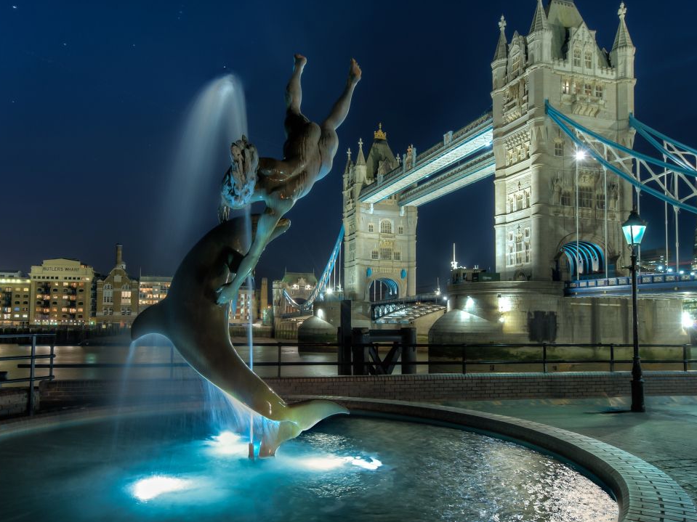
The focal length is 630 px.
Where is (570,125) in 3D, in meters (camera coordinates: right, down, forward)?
(15.05, -9.20, 41.96)

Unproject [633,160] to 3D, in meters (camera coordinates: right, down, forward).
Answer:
(21.11, -7.49, 45.81)

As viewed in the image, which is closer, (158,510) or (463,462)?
(158,510)

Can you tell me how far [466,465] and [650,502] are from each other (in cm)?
208

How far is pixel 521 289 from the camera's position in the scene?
3931cm

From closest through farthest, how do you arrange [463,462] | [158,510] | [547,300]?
[158,510] < [463,462] < [547,300]

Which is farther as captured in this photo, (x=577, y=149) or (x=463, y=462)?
(x=577, y=149)

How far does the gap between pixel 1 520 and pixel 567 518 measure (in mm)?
4043

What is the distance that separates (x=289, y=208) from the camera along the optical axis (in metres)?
6.05

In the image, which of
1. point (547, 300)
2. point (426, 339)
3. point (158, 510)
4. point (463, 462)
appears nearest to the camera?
point (158, 510)

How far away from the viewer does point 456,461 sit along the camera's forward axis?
19.9ft

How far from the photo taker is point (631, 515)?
379 centimetres

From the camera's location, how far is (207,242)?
6.41 meters

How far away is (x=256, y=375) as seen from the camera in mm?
6188

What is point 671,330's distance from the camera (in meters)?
38.8

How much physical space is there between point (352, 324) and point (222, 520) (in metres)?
63.0

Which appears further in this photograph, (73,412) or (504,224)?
(504,224)

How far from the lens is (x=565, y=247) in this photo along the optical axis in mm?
45682

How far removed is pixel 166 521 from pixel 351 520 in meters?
1.34

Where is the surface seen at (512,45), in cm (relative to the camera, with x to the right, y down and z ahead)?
(1208, -1587, 4568)

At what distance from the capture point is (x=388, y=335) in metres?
13.3

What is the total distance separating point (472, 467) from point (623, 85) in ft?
148

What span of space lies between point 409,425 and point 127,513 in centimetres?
402
